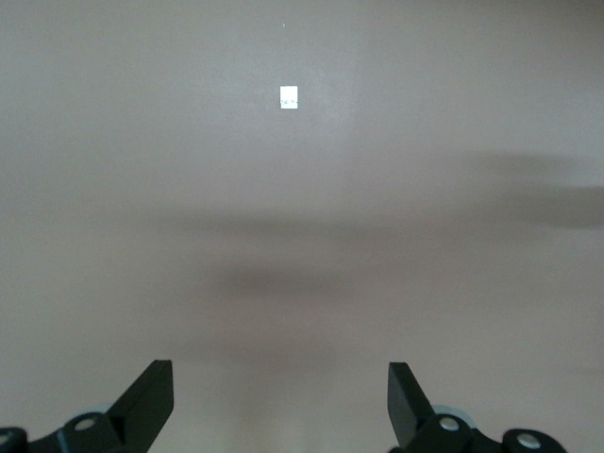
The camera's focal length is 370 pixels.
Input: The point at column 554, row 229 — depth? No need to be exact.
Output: 58 centimetres or so.
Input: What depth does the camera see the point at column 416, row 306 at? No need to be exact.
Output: It's roughly 60 centimetres from the lens.
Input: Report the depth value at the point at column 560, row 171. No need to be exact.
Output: Roughly 56 centimetres from the viewpoint.
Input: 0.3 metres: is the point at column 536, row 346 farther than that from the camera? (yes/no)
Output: Yes.
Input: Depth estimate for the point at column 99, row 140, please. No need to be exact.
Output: It's 52 centimetres away.
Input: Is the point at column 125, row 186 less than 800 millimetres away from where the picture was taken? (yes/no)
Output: Yes.
